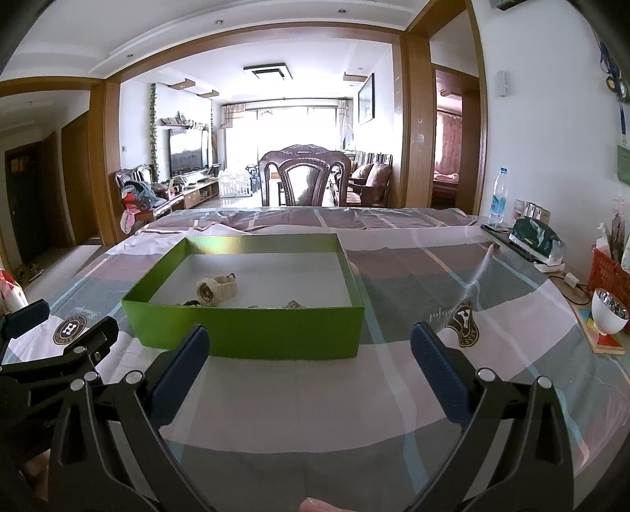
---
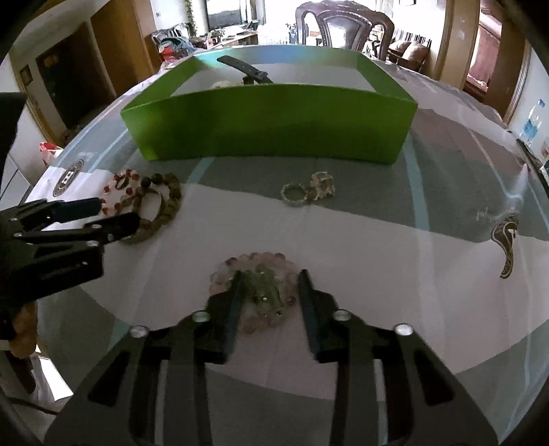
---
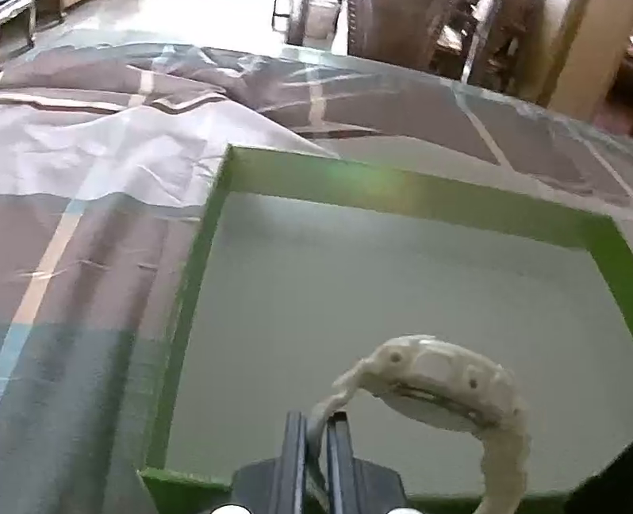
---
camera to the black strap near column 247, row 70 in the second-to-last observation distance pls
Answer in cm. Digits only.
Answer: 15.1
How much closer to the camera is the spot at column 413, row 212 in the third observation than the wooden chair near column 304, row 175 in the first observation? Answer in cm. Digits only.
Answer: 81.5
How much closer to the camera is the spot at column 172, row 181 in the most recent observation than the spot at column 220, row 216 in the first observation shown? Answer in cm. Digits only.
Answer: 38.3
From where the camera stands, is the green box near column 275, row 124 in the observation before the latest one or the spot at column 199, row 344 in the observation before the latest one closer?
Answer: spot at column 199, row 344 in the observation before the latest one
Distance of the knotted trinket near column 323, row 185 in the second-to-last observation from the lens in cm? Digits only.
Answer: 16.6
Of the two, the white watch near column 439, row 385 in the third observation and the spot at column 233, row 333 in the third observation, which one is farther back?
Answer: spot at column 233, row 333 in the third observation
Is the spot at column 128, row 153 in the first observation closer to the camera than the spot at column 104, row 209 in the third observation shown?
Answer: no
